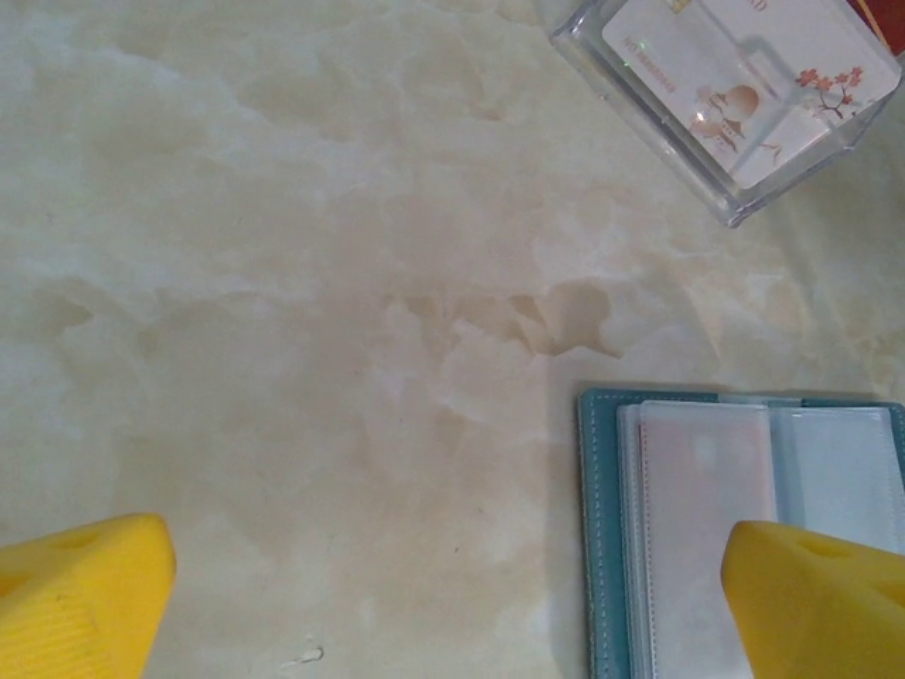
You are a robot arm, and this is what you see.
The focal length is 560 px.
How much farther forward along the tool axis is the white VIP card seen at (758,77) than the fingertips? 0.155 m
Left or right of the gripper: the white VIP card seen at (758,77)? Right
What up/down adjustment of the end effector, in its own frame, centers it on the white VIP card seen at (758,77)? Up 0.071 m
